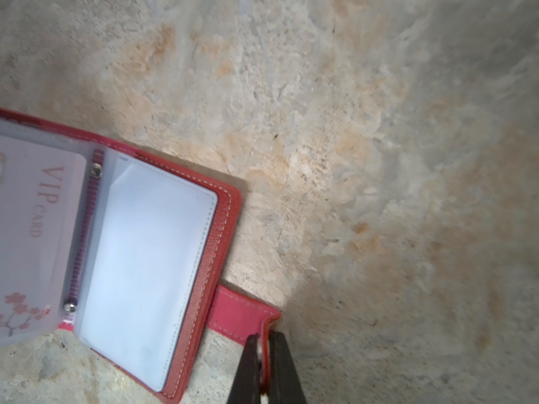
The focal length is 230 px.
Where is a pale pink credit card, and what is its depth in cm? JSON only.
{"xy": [18, 180], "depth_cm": 9.7}
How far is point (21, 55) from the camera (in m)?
0.130
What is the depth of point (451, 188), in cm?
8.0
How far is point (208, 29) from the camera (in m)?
0.100
